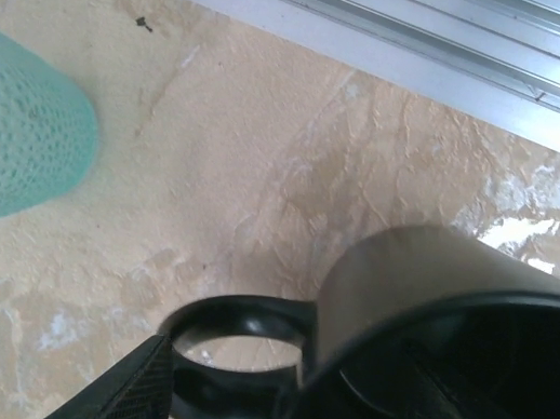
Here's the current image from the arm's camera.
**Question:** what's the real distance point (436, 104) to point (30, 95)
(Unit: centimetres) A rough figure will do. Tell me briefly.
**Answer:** Straight-line distance, point (436, 104) to point (30, 95): 14 cm.

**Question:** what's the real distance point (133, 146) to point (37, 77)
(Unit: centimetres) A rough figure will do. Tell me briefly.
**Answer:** Straight-line distance, point (133, 146) to point (37, 77): 5 cm.

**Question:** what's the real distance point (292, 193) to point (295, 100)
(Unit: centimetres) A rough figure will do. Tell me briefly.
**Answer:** Straight-line distance, point (292, 193) to point (295, 100): 4 cm.

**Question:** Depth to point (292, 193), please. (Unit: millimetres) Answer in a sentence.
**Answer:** The depth of point (292, 193) is 169 mm.

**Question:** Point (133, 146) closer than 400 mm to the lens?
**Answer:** yes

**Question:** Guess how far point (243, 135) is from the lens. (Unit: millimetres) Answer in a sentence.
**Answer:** The camera is separated from point (243, 135) by 170 mm.

